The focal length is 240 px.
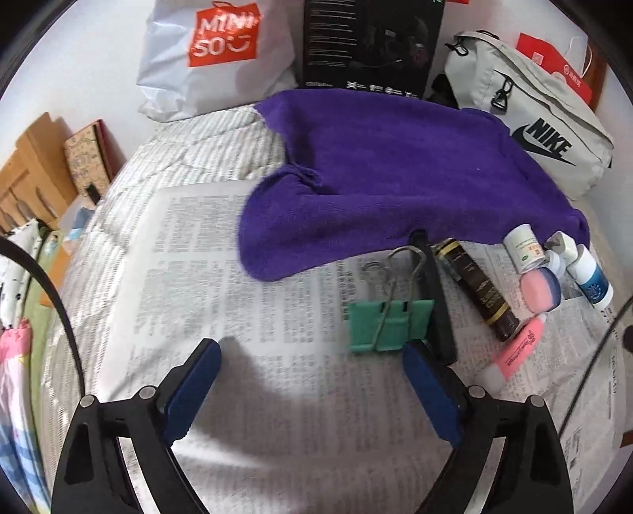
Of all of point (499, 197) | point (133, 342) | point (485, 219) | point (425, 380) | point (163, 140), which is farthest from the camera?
point (163, 140)

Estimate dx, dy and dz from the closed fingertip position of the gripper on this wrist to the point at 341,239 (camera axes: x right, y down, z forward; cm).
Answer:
(1.6, -5.4, 0.3)

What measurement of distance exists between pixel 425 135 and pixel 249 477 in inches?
13.72

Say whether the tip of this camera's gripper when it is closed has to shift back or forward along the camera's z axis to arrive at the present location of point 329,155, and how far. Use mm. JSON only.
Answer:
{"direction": "forward", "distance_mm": 65}

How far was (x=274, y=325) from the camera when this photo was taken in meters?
0.12

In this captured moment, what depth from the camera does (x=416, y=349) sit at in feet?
0.31

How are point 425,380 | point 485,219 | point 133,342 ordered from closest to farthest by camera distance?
point 425,380 → point 133,342 → point 485,219

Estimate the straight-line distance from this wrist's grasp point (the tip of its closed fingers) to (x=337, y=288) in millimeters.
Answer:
31

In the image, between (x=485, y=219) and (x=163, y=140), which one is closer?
(x=485, y=219)

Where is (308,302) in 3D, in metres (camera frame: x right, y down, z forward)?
(-0.002, 0.015, 0.130)

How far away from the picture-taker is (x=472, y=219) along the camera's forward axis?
132 mm

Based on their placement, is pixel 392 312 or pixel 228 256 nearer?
pixel 392 312

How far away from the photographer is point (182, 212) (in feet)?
0.53

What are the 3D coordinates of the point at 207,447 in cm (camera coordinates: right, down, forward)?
(-5.0, 8.2, 8.5)

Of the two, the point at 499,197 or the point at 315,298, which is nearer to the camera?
the point at 315,298

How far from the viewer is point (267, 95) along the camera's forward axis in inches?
11.01

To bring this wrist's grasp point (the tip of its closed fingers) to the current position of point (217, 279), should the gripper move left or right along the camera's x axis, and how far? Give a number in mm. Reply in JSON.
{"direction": "left", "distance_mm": 55}

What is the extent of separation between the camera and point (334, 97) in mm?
224

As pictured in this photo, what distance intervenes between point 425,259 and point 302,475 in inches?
5.05

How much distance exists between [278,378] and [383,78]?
0.42m

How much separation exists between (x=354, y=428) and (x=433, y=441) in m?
0.04

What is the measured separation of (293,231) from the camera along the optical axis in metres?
0.12

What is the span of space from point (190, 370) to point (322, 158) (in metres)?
0.18

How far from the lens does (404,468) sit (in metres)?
0.08

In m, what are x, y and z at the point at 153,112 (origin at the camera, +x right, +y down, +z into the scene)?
(-0.239, -0.244, 0.243)

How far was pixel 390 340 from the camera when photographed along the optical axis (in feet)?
0.37

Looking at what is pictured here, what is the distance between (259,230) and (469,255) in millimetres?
135
